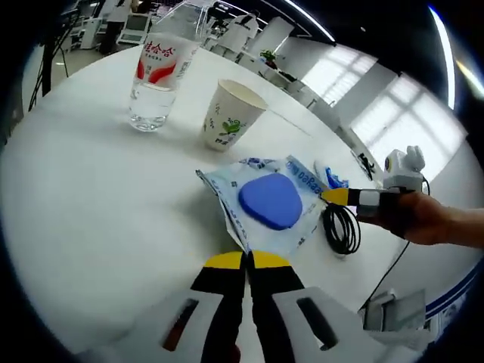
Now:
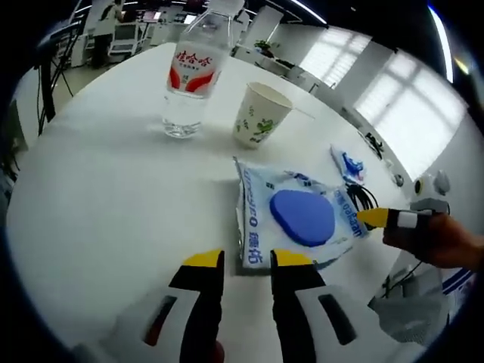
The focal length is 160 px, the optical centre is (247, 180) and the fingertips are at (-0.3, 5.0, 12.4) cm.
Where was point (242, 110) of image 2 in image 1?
[210, 108]
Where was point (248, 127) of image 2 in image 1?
[214, 126]
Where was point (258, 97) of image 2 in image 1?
[226, 94]
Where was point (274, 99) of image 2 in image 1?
[244, 98]
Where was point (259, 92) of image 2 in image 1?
[228, 89]
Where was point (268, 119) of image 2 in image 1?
[234, 118]
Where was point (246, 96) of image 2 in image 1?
[215, 93]
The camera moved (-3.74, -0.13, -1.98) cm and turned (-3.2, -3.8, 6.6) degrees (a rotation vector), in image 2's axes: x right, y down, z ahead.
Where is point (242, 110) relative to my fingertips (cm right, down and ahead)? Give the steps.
Match in image 1: (210, 108)
Lens distortion: too large to triangulate
Estimated depth: about 19.6 cm
Right of the camera: about -0.7 cm
Down from the camera: about -9.2 cm
From the fingertips = (right, down, depth) - fingertips = (-0.7, -9.2, 19.6) - (-0.3, 5.0, 12.4) = (-0.4, -14.2, 7.2) cm
If I closed now, would that point be between the fingertips? no
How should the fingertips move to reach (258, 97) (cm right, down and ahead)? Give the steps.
Match in image 1: (226, 94)
Lens distortion: too large to triangulate
Estimated depth: about 16.9 cm
Right of the camera: about 1.3 cm
Down from the camera: about -9.8 cm
From the fingertips = (right, down, depth) - fingertips = (1.3, -9.8, 16.9) - (-0.3, 5.0, 12.4) = (1.6, -14.8, 4.5) cm
If I closed now, would that point be between the fingertips? no
